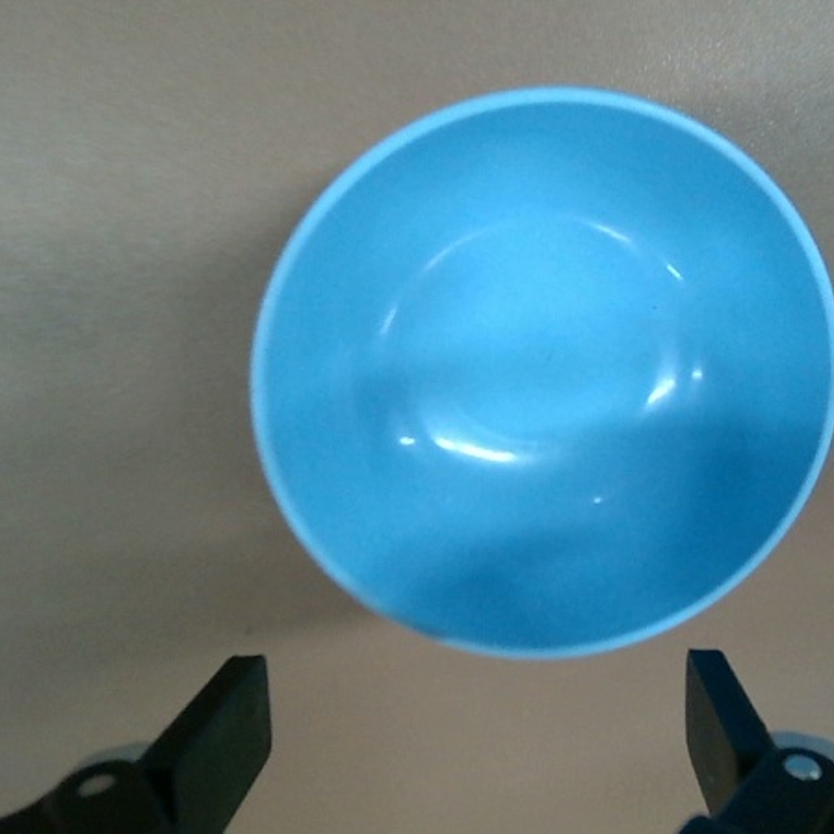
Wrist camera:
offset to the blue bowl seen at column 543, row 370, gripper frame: right by 0.015 m, up by 0.066 m, forward by 0.045 m
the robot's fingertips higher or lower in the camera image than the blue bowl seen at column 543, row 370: lower
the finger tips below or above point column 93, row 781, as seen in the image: above
